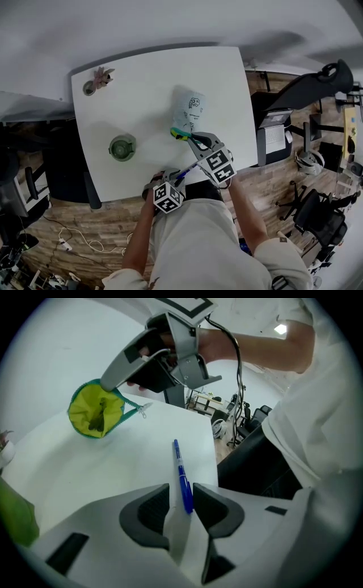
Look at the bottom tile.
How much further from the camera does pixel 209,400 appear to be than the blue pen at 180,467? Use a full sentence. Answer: Depth-wise, pixel 209,400 exceeds the blue pen at 180,467 by 164.1 centimetres.
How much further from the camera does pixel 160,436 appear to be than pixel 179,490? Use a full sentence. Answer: Depth-wise, pixel 160,436 exceeds pixel 179,490 by 8.6 centimetres.
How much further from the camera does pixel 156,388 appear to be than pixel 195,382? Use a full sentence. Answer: Depth-wise, pixel 156,388 exceeds pixel 195,382 by 2.3 centimetres.
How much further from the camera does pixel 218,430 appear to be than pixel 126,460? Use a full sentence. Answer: Depth-wise, pixel 218,430 exceeds pixel 126,460 by 155.5 centimetres.
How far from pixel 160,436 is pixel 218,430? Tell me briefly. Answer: Straight-line distance, pixel 218,430 to pixel 160,436: 171.5 centimetres.
